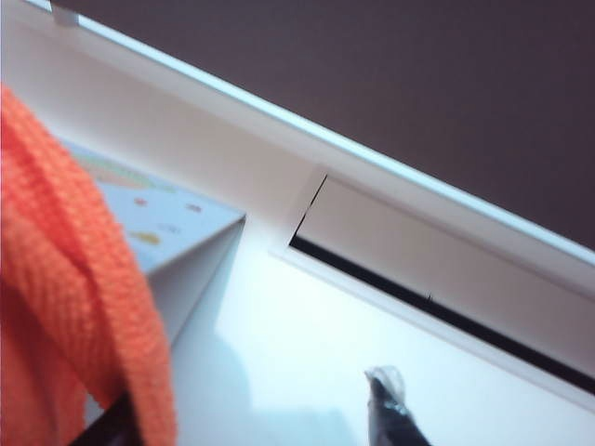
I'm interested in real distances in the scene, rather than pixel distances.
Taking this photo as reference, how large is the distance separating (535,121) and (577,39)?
6.4 cm

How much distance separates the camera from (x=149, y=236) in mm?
199

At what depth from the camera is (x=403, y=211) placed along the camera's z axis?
390mm

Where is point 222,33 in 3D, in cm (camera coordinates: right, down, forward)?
(-7.1, -16.5, 37.4)

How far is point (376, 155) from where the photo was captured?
411 millimetres

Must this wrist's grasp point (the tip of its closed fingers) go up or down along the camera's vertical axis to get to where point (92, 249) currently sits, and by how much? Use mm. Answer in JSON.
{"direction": "up", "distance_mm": 32}

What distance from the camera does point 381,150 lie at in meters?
0.40

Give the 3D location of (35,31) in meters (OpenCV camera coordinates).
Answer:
(-0.268, -0.191, 0.423)

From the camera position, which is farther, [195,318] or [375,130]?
[375,130]

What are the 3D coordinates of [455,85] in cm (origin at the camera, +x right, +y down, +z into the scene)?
(11.7, -10.5, 32.7)

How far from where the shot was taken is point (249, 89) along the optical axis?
1.331ft

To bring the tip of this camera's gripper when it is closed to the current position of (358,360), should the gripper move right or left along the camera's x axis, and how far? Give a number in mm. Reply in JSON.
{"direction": "right", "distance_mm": 47}

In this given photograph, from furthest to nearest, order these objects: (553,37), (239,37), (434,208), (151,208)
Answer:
(434,208) → (239,37) → (553,37) → (151,208)

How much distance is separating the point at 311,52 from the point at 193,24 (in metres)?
0.11

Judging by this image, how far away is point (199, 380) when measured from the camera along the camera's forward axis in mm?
262

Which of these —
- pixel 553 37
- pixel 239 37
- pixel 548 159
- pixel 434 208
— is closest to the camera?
pixel 553 37

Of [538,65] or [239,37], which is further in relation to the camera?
[239,37]

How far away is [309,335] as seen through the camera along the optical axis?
0.973 ft

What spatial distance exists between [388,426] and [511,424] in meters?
0.27

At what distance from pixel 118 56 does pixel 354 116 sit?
0.817ft

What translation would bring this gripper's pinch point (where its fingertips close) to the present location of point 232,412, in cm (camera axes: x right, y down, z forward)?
(-3.3, 7.8, 16.0)

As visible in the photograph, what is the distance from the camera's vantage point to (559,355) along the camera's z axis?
0.34m

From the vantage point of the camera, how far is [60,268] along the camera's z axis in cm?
8.3

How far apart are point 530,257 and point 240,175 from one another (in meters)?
0.28

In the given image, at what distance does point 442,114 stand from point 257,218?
0.17m

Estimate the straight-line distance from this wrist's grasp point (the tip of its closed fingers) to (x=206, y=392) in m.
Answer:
0.18

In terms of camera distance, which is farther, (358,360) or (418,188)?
(418,188)
